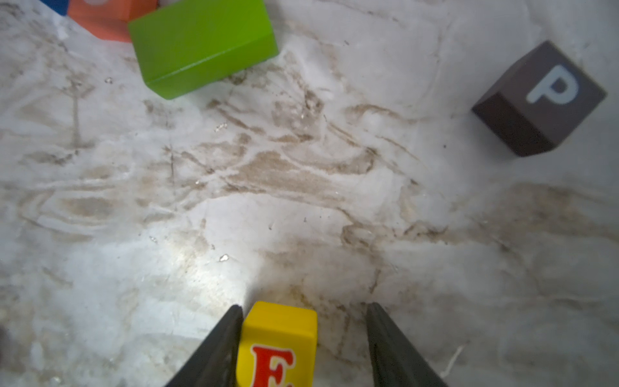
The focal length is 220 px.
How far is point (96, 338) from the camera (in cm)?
10.5
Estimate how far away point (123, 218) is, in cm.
10.7
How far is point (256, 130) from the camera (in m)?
0.105
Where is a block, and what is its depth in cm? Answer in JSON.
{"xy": [276, 359], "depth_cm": 7.8}
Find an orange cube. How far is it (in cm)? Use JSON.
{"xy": [104, 16], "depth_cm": 9.8}
